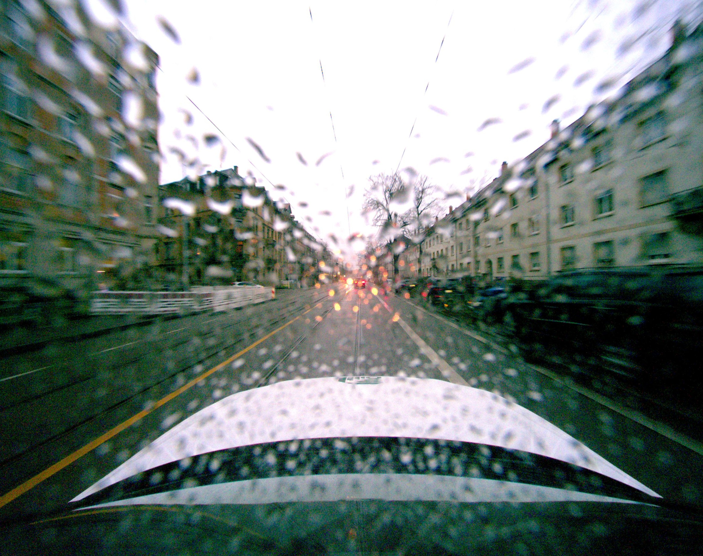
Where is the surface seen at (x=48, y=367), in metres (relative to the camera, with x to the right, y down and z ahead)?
(-11.39, 3.31, 9.73)

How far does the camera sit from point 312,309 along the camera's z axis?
13.7 metres

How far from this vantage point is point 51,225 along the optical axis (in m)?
14.6

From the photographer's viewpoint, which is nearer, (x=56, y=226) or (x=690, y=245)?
(x=690, y=245)

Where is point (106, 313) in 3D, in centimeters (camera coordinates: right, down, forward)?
(-1038, 151, 1095)

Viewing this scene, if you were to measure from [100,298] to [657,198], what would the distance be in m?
26.3

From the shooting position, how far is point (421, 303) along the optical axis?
55.1ft

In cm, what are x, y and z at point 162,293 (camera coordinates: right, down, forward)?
(-864, 76, 1170)

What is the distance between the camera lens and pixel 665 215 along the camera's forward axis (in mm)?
11944

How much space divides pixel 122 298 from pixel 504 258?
29898mm

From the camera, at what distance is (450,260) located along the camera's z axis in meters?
43.3

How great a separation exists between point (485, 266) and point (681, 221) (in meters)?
19.9

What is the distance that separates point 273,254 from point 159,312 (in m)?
42.0

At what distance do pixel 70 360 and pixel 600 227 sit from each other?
1079 inches

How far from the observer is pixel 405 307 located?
14050mm

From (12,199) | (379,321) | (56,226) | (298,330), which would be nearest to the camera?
(298,330)

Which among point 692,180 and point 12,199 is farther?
point 12,199

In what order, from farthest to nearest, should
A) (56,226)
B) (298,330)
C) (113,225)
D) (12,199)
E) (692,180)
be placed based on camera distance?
(113,225), (56,226), (12,199), (692,180), (298,330)

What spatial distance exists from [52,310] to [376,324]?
476 inches

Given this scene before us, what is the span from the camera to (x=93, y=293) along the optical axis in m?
10.8

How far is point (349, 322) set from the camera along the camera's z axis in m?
9.40

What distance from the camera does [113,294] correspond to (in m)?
11.0

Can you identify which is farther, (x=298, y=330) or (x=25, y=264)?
(x=25, y=264)
